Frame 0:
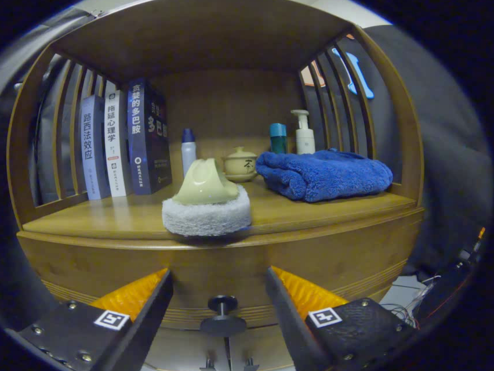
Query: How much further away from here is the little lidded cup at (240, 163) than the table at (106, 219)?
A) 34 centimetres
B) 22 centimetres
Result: B
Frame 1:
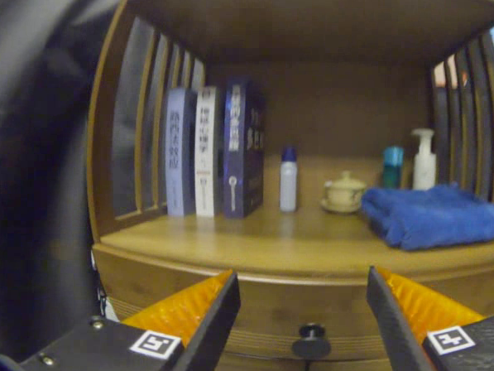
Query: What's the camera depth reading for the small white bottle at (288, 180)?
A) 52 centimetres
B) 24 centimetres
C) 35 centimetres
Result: A
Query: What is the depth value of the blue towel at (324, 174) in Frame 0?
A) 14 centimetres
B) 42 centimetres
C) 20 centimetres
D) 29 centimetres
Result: C
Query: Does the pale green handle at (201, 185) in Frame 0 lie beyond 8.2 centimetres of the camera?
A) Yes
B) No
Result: A
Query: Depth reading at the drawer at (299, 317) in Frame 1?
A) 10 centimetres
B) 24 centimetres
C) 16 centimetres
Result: B
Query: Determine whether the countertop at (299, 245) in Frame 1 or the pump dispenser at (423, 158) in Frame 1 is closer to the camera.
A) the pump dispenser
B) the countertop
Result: B
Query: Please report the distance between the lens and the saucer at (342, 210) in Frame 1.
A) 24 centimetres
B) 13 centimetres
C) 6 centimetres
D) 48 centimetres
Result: D
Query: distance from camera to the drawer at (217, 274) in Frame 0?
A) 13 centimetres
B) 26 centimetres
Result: A
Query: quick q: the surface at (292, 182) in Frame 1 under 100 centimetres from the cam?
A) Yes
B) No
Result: A
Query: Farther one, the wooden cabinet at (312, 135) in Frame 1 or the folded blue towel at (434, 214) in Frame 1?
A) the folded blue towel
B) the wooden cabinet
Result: B
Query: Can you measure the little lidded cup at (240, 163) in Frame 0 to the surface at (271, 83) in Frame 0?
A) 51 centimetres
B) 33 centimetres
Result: B
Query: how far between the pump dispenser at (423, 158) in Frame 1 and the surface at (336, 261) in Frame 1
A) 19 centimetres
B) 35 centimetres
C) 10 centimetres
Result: B
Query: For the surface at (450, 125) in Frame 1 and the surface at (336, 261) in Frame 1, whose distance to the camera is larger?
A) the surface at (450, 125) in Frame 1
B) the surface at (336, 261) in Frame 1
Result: A
